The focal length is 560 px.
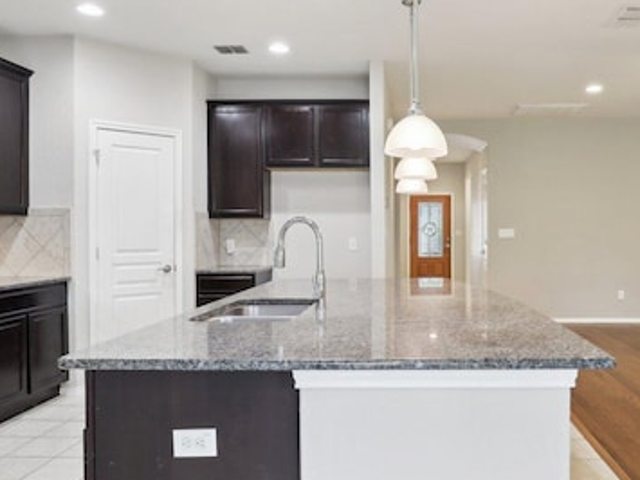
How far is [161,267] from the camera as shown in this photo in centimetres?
469

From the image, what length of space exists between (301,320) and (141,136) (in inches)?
124

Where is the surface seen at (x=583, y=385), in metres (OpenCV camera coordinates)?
(2.05, 1.13, 4.12)

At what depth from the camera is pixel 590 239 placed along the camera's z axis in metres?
6.71

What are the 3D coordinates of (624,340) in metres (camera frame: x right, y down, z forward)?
(3.31, 1.09, 5.68)

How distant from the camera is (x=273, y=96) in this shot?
526cm

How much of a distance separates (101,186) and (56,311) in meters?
0.95

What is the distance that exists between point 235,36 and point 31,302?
229 cm

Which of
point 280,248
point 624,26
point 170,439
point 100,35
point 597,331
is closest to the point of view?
point 170,439

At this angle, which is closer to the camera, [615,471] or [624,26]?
[615,471]

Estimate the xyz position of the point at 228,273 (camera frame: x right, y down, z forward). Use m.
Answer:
(-0.75, 0.28, 4.86)

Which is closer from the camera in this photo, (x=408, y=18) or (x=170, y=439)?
(x=170, y=439)

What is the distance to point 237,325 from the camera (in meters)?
1.93

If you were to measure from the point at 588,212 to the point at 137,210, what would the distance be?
5270mm

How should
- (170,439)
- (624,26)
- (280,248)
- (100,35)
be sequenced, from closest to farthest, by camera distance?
1. (170,439)
2. (280,248)
3. (624,26)
4. (100,35)

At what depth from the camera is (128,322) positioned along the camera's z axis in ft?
15.0

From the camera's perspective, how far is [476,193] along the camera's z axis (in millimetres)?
7895

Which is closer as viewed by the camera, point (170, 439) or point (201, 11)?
point (170, 439)

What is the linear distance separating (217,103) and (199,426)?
402 cm

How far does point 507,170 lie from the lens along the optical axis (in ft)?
22.5

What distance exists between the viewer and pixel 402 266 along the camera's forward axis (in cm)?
988

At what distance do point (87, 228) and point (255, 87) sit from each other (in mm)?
1943

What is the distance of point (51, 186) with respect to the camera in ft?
14.4
